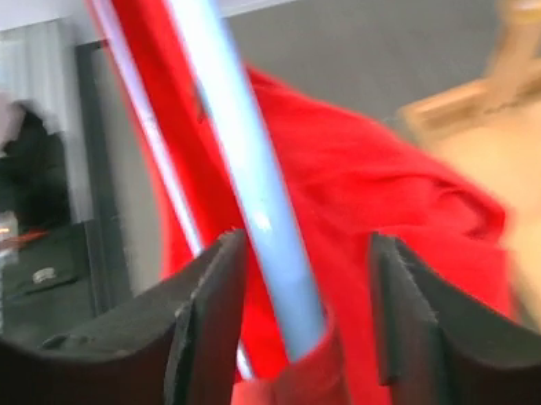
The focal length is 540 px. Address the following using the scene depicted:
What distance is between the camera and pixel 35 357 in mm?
43

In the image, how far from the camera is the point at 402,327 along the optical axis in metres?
0.090

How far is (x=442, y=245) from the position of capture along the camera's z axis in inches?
14.36

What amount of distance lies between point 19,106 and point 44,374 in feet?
1.754

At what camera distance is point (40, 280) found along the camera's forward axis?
1.915ft

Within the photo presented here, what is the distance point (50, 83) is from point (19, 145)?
9.70 inches

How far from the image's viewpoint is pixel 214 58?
12.6 centimetres

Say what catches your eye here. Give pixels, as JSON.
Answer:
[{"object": "hanger", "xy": [223, 90]}]

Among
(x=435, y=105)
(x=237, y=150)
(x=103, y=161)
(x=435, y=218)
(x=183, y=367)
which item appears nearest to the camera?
(x=183, y=367)

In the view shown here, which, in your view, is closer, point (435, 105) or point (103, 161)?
point (435, 105)

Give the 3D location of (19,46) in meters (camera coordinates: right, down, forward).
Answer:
(-0.345, -0.217, 0.769)

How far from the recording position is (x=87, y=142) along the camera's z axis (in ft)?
2.252

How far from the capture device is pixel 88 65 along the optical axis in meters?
0.753

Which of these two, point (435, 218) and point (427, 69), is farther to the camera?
point (427, 69)

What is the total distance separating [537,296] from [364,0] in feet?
1.557

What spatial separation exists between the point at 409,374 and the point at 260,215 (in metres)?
0.052

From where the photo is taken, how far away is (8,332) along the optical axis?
562 mm

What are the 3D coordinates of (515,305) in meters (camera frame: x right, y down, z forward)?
(0.230, 0.096, 0.488)
